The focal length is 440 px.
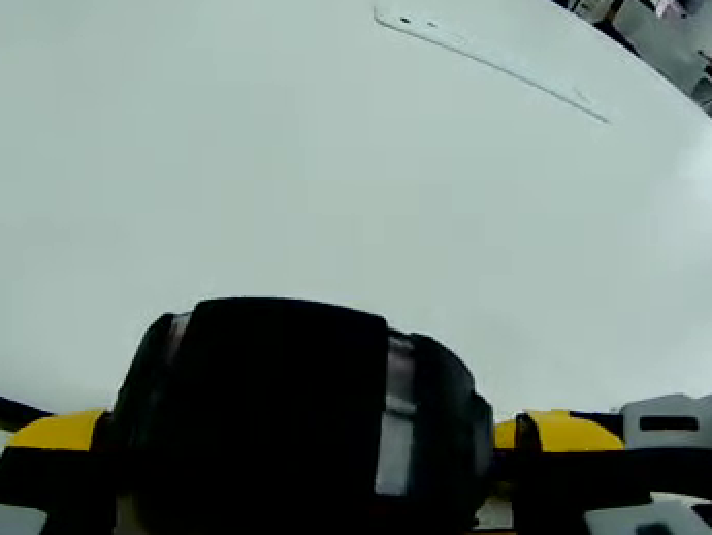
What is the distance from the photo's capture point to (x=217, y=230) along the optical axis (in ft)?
0.572

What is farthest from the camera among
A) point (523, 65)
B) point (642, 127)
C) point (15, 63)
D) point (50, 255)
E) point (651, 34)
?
point (651, 34)

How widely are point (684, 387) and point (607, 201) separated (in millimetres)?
166

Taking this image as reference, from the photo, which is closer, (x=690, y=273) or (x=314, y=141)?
(x=314, y=141)

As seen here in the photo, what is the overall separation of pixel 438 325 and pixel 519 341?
0.046 metres

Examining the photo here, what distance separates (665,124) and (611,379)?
628 millimetres

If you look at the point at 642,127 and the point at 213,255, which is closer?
the point at 213,255

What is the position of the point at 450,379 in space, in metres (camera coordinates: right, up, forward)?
(0.018, -0.022, 0.081)

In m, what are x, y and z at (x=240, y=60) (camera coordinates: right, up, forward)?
(-0.073, 0.131, 0.247)

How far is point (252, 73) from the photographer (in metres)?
0.244

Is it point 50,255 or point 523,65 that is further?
point 523,65

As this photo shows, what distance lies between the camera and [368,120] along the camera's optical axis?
25.5cm

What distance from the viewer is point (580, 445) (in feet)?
0.297

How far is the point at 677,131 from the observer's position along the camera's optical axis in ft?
2.008

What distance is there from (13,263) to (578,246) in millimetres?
311

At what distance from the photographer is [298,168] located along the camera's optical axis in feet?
0.691

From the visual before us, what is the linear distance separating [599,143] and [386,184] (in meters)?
0.294

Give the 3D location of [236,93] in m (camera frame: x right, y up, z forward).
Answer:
(-0.068, 0.098, 0.226)

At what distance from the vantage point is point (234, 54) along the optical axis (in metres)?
0.249

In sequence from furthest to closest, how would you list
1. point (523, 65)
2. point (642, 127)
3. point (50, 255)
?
1. point (642, 127)
2. point (523, 65)
3. point (50, 255)

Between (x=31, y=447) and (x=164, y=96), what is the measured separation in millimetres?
192

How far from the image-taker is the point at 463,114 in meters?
0.302

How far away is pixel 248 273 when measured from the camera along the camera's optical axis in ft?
0.554
